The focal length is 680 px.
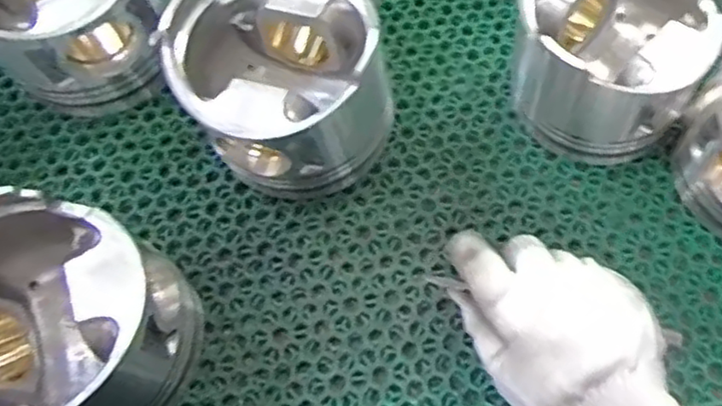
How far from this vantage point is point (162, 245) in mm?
427

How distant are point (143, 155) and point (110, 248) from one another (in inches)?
5.05

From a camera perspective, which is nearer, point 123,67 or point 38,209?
point 38,209

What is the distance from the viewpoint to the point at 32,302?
1.260ft

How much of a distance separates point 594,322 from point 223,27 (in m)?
0.26

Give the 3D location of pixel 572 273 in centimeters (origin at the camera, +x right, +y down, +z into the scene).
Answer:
(10.6, 3.6, 33.3)

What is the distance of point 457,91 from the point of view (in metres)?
0.44

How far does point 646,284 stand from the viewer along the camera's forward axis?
1.246 ft

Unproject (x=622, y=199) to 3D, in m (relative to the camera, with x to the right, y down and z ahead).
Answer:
(0.161, -0.002, 0.399)

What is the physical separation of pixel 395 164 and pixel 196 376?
164mm

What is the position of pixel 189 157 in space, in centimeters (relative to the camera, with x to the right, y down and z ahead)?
(-10.6, -3.0, 44.6)

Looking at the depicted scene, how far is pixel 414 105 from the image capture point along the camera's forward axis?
0.44m

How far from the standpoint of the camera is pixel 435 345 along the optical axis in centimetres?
38.6

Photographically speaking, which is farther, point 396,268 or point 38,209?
point 396,268

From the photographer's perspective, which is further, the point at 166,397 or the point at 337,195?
the point at 337,195

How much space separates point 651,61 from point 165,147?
0.30m

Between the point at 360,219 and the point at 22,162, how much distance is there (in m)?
0.22

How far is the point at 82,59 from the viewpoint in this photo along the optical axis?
414 millimetres

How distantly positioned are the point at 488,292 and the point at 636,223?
0.12 meters

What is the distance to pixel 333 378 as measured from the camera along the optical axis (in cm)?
38.7

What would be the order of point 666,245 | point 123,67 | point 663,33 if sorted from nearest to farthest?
1. point 663,33
2. point 666,245
3. point 123,67

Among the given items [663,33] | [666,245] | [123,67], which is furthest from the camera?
[123,67]

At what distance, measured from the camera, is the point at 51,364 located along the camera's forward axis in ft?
1.23
